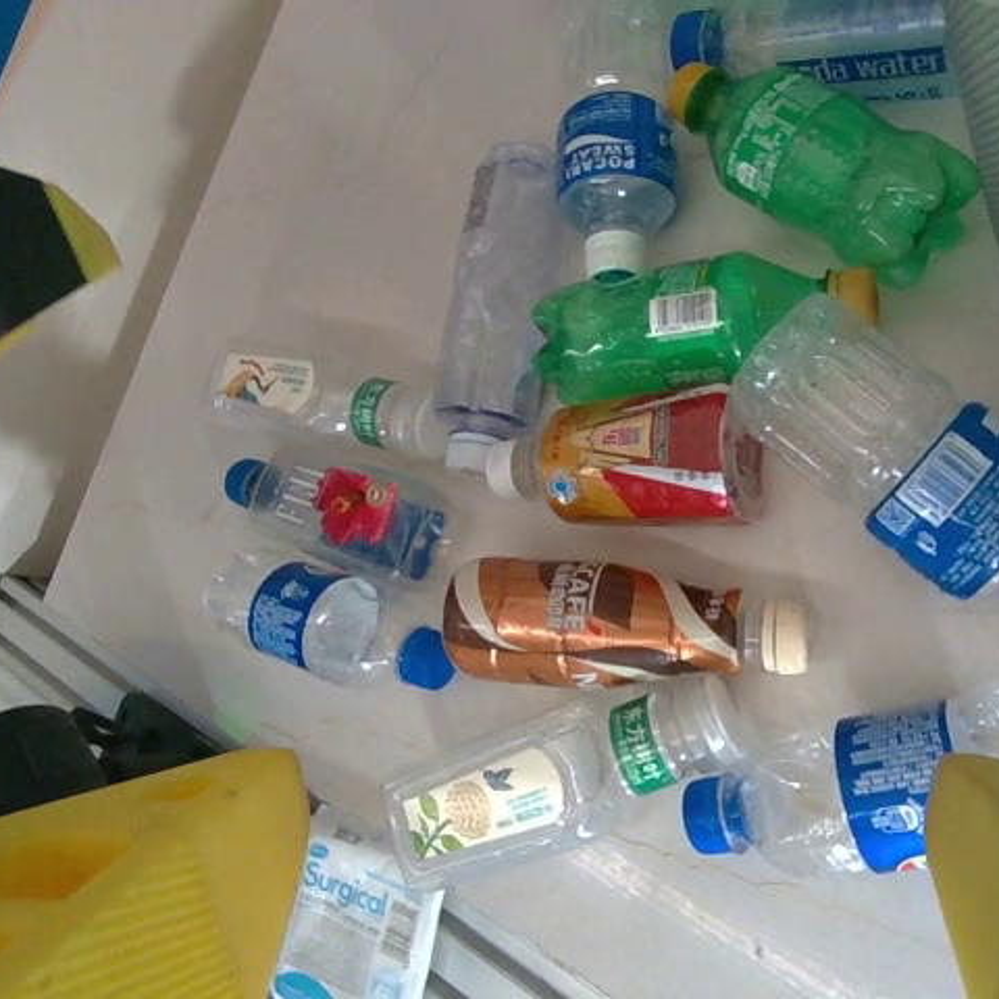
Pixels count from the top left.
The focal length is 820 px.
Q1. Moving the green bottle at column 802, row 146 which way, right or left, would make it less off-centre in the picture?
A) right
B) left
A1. B

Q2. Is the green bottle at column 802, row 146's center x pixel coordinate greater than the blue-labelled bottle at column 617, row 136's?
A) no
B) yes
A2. B

